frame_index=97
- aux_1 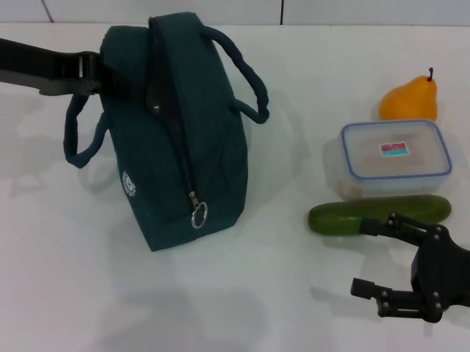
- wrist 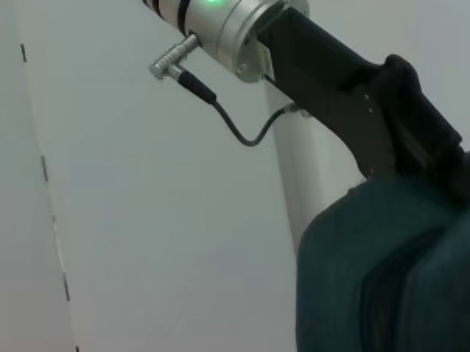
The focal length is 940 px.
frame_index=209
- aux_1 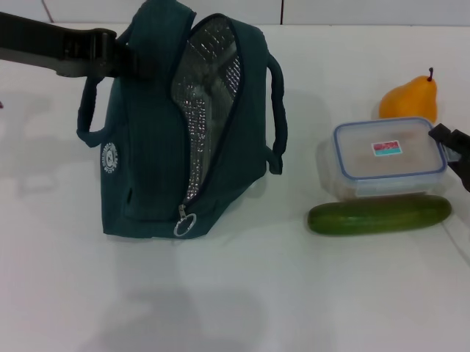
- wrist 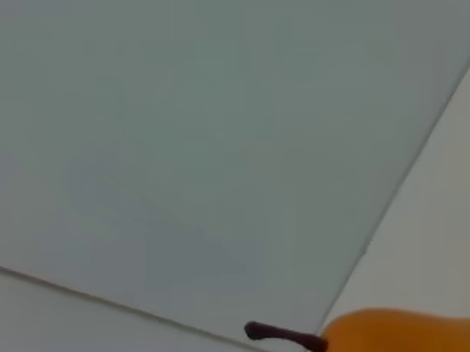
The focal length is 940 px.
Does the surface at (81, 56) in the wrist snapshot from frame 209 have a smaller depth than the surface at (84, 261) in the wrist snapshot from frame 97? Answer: Yes
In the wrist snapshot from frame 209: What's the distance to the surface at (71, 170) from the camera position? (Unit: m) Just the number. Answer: 0.44
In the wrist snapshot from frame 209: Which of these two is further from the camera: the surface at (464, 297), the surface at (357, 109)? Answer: surface at (357, 109)
